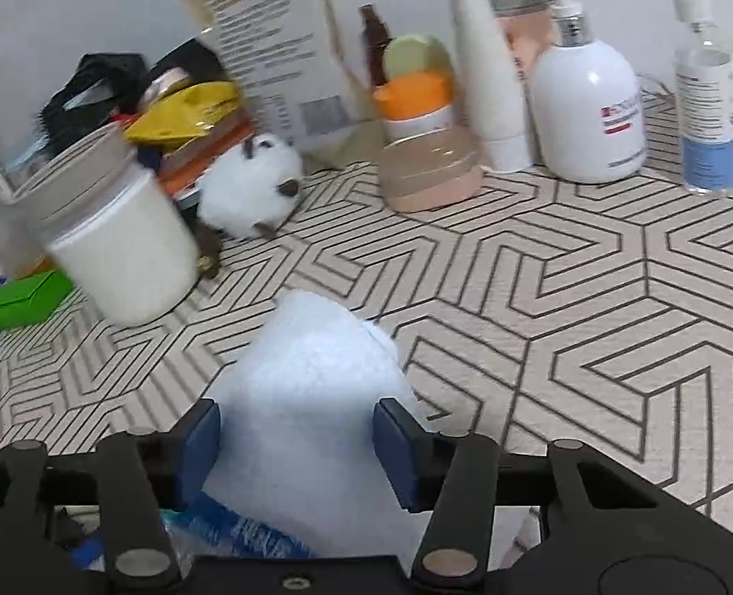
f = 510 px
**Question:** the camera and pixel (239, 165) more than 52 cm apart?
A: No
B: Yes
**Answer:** A

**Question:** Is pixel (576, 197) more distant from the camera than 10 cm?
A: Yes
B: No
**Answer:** A

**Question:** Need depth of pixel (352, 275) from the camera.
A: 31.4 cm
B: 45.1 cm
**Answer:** A

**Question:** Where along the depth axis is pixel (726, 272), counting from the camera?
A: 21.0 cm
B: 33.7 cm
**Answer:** A

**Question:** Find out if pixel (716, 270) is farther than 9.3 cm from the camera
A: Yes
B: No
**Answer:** A

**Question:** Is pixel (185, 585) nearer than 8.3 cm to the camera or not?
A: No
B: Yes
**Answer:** B

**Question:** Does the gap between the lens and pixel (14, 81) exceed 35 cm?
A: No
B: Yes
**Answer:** B

